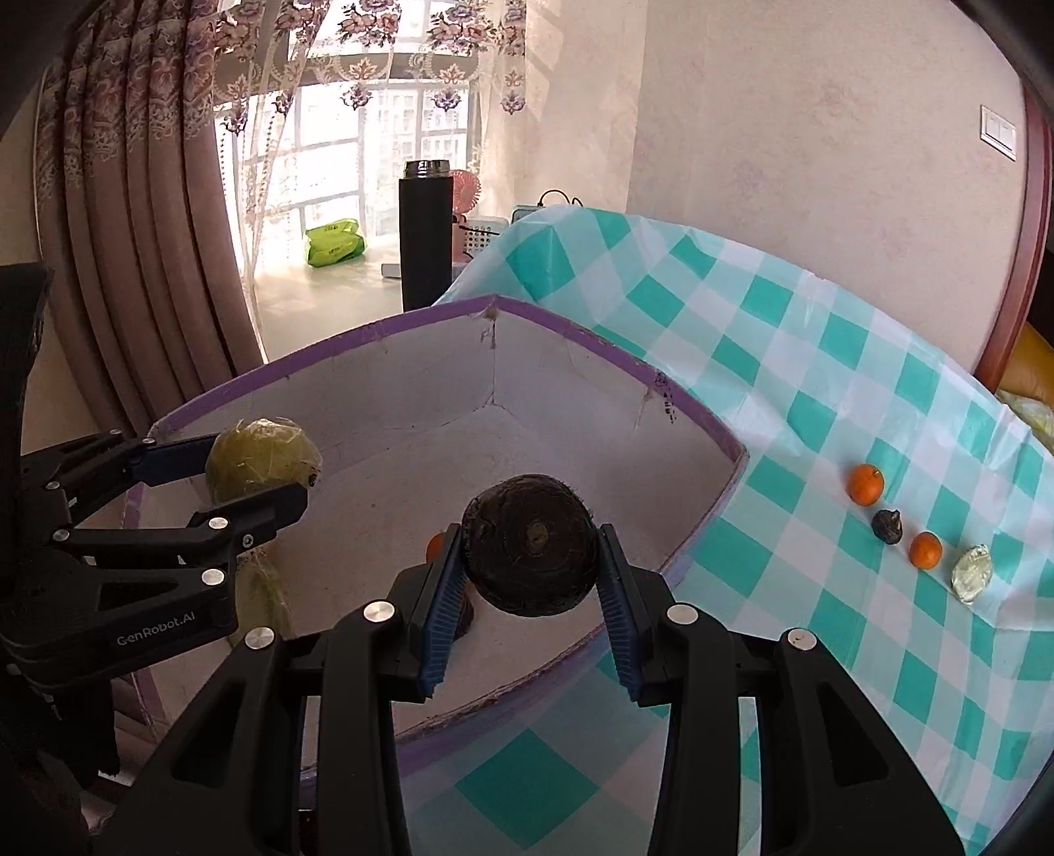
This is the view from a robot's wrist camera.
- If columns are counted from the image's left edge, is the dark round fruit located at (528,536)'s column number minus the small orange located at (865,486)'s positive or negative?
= negative
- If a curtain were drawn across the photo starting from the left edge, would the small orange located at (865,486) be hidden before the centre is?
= no
